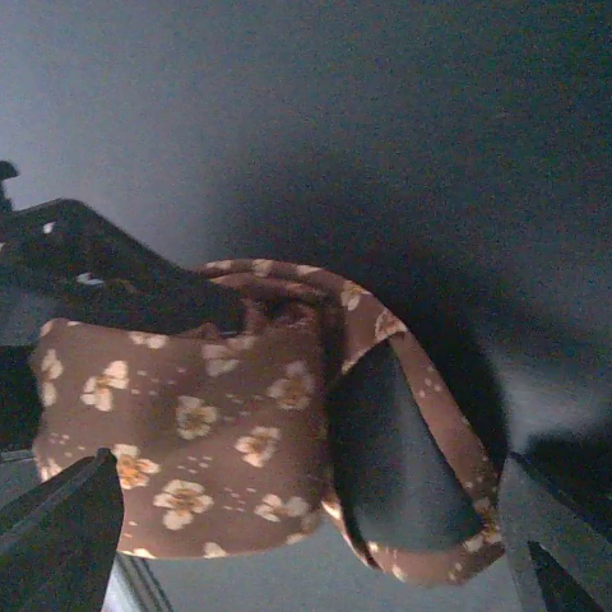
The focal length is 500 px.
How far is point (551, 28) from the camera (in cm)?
7.5
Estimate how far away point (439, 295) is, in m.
0.101
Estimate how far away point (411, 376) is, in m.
0.102
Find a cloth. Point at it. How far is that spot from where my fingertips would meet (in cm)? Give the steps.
Where the fingertips would meet: pixel (311, 481), depth ≈ 9.6 cm
Cloth: pixel (213, 421), depth ≈ 11.0 cm
Ahead = object depth − fingertip depth = 11.0 − 9.6 = 1.4 cm
Right of the fingertips ≈ -2.1 cm
Down from the fingertips ≈ -0.8 cm
Distance = √(ahead² + right² + down²) = √(1.4² + (-2.1)² + (-0.8)²) = 2.6 cm
